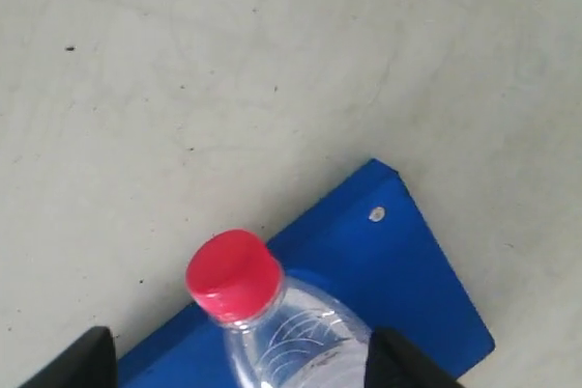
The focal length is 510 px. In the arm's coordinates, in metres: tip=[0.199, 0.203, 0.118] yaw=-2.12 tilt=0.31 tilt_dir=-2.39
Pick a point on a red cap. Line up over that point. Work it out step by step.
Red cap: at (232, 272)
Where the gripper would land: (163, 183)
Offset right in the picture: about 0.013 m
Offset up in the picture: about -0.010 m
Picture right, in the arm's axes = (cos(yaw), sin(yaw)) = (cos(-2.12), sin(-2.12)) = (-0.522, -0.853)
Picture up, in the arm's axes = (-sin(yaw), cos(yaw)) = (0.853, -0.522)
Move = offset right * picture right + offset up * picture up = 0.013 * (-0.522, -0.853) + (-0.010) * (0.853, -0.522) = (-0.015, -0.006) m
Target = tip + move = (0.199, 0.203) + (-0.015, -0.006) = (0.184, 0.197) m
Distance to move = sqrt((-0.015)^2 + (-0.006)^2) = 0.016 m
Lined up before the move (within 0.02 m)? 0.016 < 0.02, so yes
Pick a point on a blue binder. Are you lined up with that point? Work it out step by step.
Blue binder: at (385, 281)
Where the gripper would land: (163, 183)
Offset right in the picture: about 0.106 m
Offset up in the picture: about -0.052 m
Picture right, in the arm's axes = (cos(yaw), sin(yaw)) = (cos(-2.12), sin(-2.12)) = (-0.522, -0.853)
Picture up, in the arm's axes = (-sin(yaw), cos(yaw)) = (0.853, -0.522)
Move = offset right * picture right + offset up * picture up = 0.106 * (-0.522, -0.853) + (-0.052) * (0.853, -0.522) = (-0.100, -0.063) m
Target = tip + move = (0.199, 0.203) + (-0.100, -0.063) = (0.099, 0.140) m
Distance to move = sqrt((-0.100)^2 + (-0.063)^2) = 0.118 m
Lined up (within 0.02 m)? 0.118 >= 0.02, so no
